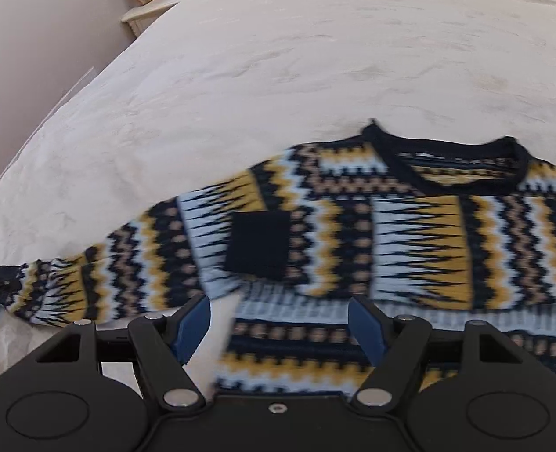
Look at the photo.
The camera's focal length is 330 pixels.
### Seen from the camera, which is farther off, pixel column 288, row 223 or the small patterned sweater at pixel column 429, row 245? Reply in plain English.
For pixel column 288, row 223 versus the small patterned sweater at pixel column 429, row 245, the deeper object is pixel column 288, row 223.

### Camera distance of pixel column 163, row 201? Reply in plain English.
The z-distance from the camera to pixel column 163, row 201 is 34.7 cm.

### What's the distance from my viewpoint to pixel column 443, row 136? Reply in plain English.
The camera is separated from pixel column 443, row 136 by 32.2 cm.

### Measure how far pixel column 50, row 164 and the small patterned sweater at pixel column 429, row 245 are from each other. Reply in plain English.
The distance of pixel column 50, row 164 from the small patterned sweater at pixel column 429, row 245 is about 57.4 cm.

### How far does pixel column 50, row 164 lie from the point of view of this shot? Reply in plain English.
The z-distance from the camera to pixel column 50, row 164 is 45.8 cm.

### is the camera less than 10 cm away from pixel column 73, row 264
No

